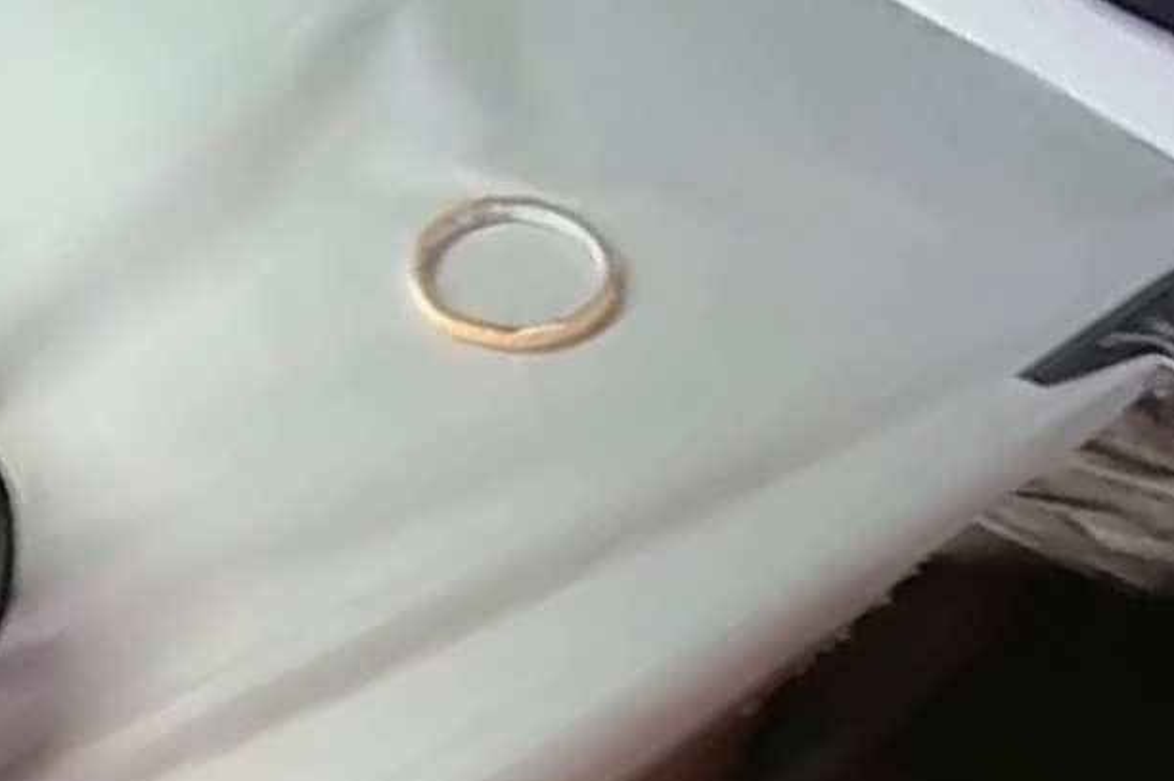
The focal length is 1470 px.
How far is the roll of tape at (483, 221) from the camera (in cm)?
61.5
